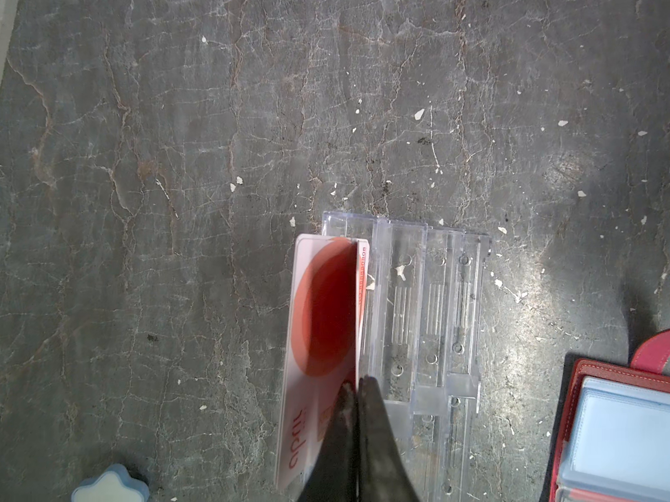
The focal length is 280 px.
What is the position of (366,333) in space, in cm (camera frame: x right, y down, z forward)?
(2.5, 5.8, 21.5)

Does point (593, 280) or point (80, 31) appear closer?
point (593, 280)

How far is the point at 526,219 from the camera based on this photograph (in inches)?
7.67

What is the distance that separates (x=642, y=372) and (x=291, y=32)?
0.347m

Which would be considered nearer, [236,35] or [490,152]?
[490,152]

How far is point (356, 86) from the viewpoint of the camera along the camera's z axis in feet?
0.684

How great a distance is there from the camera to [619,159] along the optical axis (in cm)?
18.4

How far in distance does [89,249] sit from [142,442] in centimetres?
14.9

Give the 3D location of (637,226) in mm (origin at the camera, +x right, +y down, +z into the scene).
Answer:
(221, -16, 184)

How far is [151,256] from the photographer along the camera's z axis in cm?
23.7

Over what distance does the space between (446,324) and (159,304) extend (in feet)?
0.735

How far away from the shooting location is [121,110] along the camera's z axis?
0.773ft

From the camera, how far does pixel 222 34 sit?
0.726ft

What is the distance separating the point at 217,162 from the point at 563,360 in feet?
0.975

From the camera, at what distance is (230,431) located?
0.765ft

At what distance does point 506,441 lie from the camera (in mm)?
204
